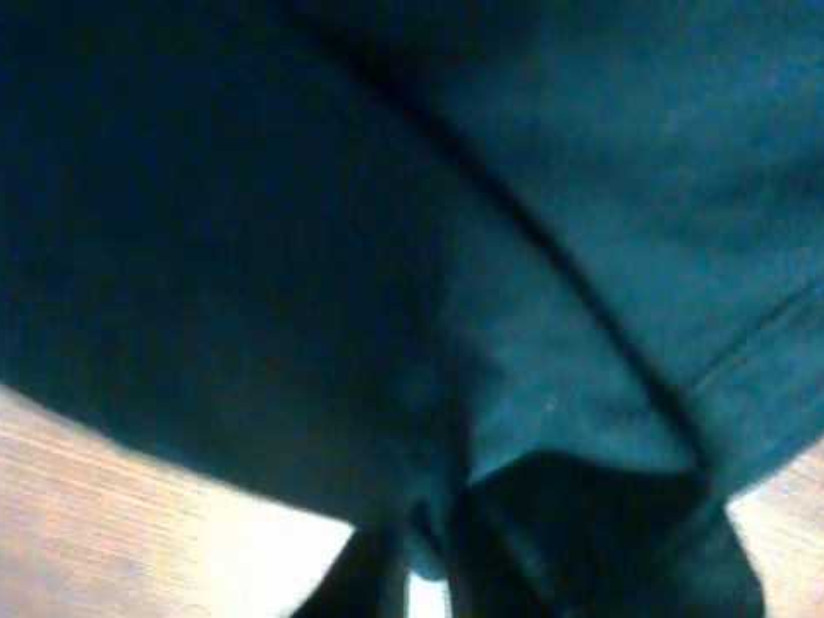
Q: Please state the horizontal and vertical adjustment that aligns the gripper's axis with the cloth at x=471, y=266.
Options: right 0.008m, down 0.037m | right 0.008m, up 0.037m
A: right 0.008m, up 0.037m
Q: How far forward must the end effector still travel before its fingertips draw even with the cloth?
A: 0.019m.
